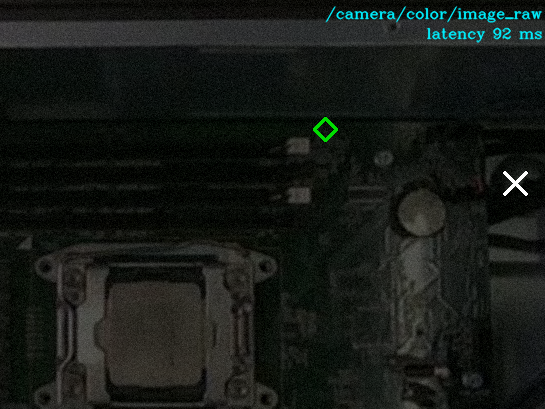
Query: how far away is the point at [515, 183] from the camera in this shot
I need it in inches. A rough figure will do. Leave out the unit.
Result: 15
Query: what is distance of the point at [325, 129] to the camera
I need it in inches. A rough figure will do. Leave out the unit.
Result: 14
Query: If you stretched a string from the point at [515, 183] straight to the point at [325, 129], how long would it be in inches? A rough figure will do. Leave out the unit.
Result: 4
